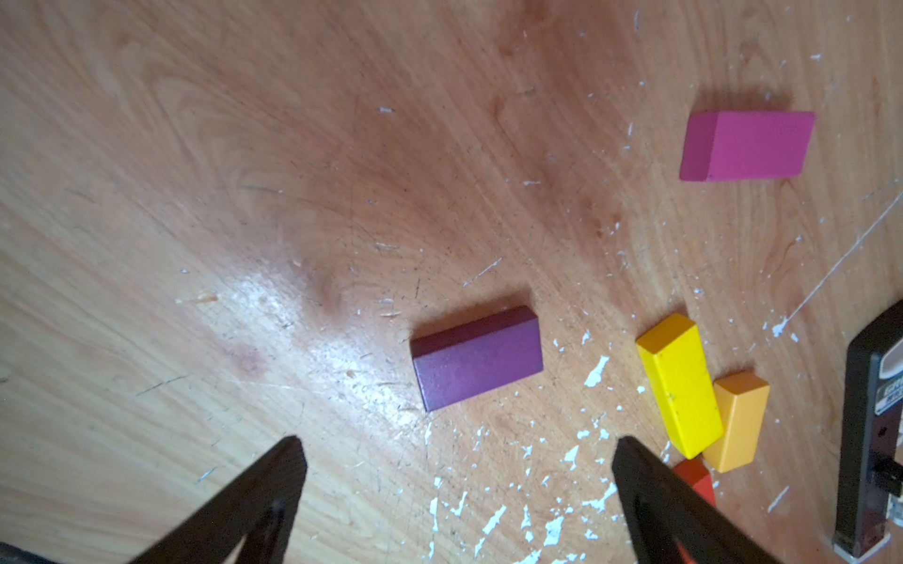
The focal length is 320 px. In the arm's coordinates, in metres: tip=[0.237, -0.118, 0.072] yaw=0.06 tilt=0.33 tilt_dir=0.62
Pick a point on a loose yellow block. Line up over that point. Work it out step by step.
Loose yellow block: at (679, 385)
Where the gripper would land: (428, 369)
Error right in the image ≈ 0.141 m
Error up in the image ≈ -0.033 m
Image right, in the arm's axes = (cos(yaw), sin(yaw)) = (cos(0.06), sin(0.06)) = (0.998, 0.060)
Image up, in the arm's axes = (-sin(yaw), cos(yaw)) = (-0.060, 0.998)
Move = error right × image right + error up × image up = 0.141 × (0.998, 0.060) + (-0.033) × (-0.060, 0.998) = (0.143, -0.024) m
Goal = tip + move = (0.237, -0.118) + (0.143, -0.024) = (0.380, -0.142) m
Length of the move = √(0.143² + (-0.024)²) = 0.145 m
Lined up to begin with (within 0.02 m)? 0.145 ≥ 0.02, so no
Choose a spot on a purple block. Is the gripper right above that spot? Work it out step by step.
Purple block: at (479, 358)
Where the gripper would land: (428, 369)
Error right in the image ≈ 0.022 m
Error up in the image ≈ 0.002 m
Image right, in the arm's axes = (cos(yaw), sin(yaw)) = (cos(0.06), sin(0.06)) = (0.998, 0.060)
Image up, in the arm's axes = (-sin(yaw), cos(yaw)) = (-0.060, 0.998)
Move = error right × image right + error up × image up = 0.022 × (0.998, 0.060) + 0.002 × (-0.060, 0.998) = (0.022, 0.003) m
Goal = tip + move = (0.237, -0.118) + (0.022, 0.003) = (0.259, -0.115) m
Length of the move = √(0.022² + 0.003²) = 0.022 m
Lined up (within 0.02 m)? 0.022 ≥ 0.02, so no
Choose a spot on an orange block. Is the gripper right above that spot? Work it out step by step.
Orange block: at (738, 423)
Where the gripper would land: (428, 369)
Error right in the image ≈ 0.198 m
Error up in the image ≈ -0.070 m
Image right, in the arm's axes = (cos(yaw), sin(yaw)) = (cos(0.06), sin(0.06)) = (0.998, 0.060)
Image up, in the arm's axes = (-sin(yaw), cos(yaw)) = (-0.060, 0.998)
Move = error right × image right + error up × image up = 0.198 × (0.998, 0.060) + (-0.070) × (-0.060, 0.998) = (0.202, -0.058) m
Goal = tip + move = (0.237, -0.118) + (0.202, -0.058) = (0.439, -0.176) m
Length of the move = √(0.202² + (-0.058)²) = 0.210 m
Lined up (within 0.02 m)? 0.210 ≥ 0.02, so no
